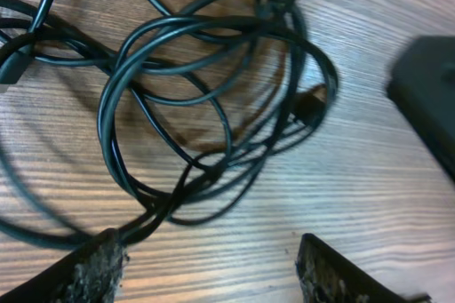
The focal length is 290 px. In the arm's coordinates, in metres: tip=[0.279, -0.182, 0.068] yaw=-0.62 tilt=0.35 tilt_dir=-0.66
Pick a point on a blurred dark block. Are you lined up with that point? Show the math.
Blurred dark block: at (454, 99)
Where the gripper would land: (165, 144)
Error right in the picture ≈ 0.070 m
Error up in the picture ≈ 0.048 m
Picture right, in the arm's axes = (cos(yaw), sin(yaw)) = (cos(-0.62), sin(-0.62)) = (0.814, -0.581)
Picture up, in the arm's axes = (-sin(yaw), cos(yaw)) = (0.581, 0.814)
Move = error right × picture right + error up × picture up = 0.070 × (0.814, -0.581) + 0.048 × (0.581, 0.814) = (0.085, -0.002) m
Goal = tip + move = (0.279, -0.182) + (0.085, -0.002) = (0.364, -0.184) m
Distance to move = √(0.085² + (-0.002)²) = 0.085 m
Lined up (within 0.02 m)? 0.085 ≥ 0.02, so no
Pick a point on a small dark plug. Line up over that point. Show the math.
Small dark plug: at (312, 105)
Where the gripper would land: (165, 144)
Error right in the picture ≈ 0.093 m
Error up in the picture ≈ 0.014 m
Picture right, in the arm's axes = (cos(yaw), sin(yaw)) = (cos(-0.62), sin(-0.62)) = (0.814, -0.581)
Picture up, in the arm's axes = (-sin(yaw), cos(yaw)) = (0.581, 0.814)
Move = error right × picture right + error up × picture up = 0.093 × (0.814, -0.581) + 0.014 × (0.581, 0.814) = (0.084, -0.043) m
Goal = tip + move = (0.279, -0.182) + (0.084, -0.043) = (0.363, -0.225) m
Distance to move = √(0.084² + (-0.043)²) = 0.094 m
Lined up before moving (within 0.02 m)? 0.094 ≥ 0.02, so no
